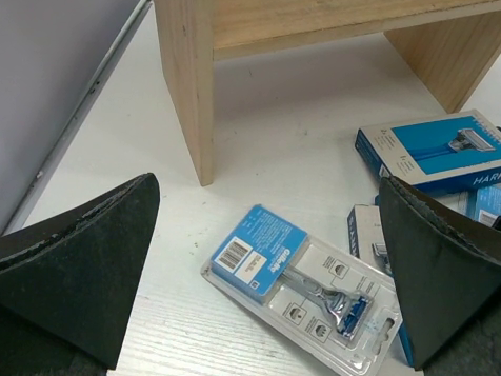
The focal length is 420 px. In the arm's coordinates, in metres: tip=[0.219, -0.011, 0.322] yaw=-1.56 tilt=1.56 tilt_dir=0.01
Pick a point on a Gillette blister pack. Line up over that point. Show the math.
Gillette blister pack: at (324, 298)
Where the gripper would land: (235, 355)
Error right in the image ≈ 0.082 m
Error up in the image ≈ 0.048 m
Image right, in the arm's axes = (cos(yaw), sin(yaw)) = (cos(-1.56), sin(-1.56)) = (0.011, -1.000)
Image up, in the arm's axes = (-sin(yaw), cos(yaw)) = (1.000, 0.011)
Move = error right × image right + error up × image up = 0.082 × (0.011, -1.000) + 0.048 × (1.000, 0.011) = (0.049, -0.081) m
Goal = tip + move = (0.219, -0.011) + (0.049, -0.081) = (0.268, -0.092) m
Distance to move = √(0.049² + (-0.081)²) = 0.095 m
Lined up to begin with (within 0.02 m)? 0.095 ≥ 0.02, so no
